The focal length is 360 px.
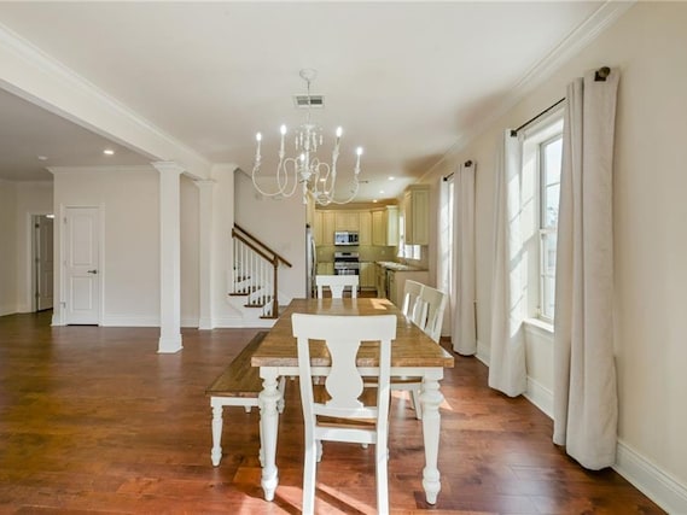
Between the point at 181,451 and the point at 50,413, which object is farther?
the point at 50,413

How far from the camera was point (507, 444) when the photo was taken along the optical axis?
2377 mm

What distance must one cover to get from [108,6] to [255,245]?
4.56 metres

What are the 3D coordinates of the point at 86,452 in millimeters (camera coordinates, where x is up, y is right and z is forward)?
(-1233, -1624, 2202)

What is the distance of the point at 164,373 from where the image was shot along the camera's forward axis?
11.9 ft

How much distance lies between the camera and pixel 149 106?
3235mm

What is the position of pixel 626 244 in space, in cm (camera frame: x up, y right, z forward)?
(7, 151, 200)

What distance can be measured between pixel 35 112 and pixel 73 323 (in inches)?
155

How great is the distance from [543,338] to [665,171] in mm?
1515

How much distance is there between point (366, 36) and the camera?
221cm

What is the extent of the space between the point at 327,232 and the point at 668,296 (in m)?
8.87

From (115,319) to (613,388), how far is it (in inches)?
259

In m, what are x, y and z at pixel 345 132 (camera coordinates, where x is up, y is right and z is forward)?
(1.39, 0.02, 3.99)

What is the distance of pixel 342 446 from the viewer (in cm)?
233

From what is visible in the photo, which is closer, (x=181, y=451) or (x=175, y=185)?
(x=181, y=451)

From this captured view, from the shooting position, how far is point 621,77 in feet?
6.64

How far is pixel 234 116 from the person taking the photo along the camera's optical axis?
349cm

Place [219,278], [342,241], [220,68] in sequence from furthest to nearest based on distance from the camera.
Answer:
[342,241], [219,278], [220,68]

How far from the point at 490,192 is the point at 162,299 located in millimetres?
4078

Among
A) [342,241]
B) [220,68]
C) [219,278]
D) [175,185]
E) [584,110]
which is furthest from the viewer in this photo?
[342,241]

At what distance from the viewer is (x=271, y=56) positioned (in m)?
2.39

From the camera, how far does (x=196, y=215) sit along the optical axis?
5.87 metres

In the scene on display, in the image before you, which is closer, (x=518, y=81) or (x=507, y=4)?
(x=507, y=4)
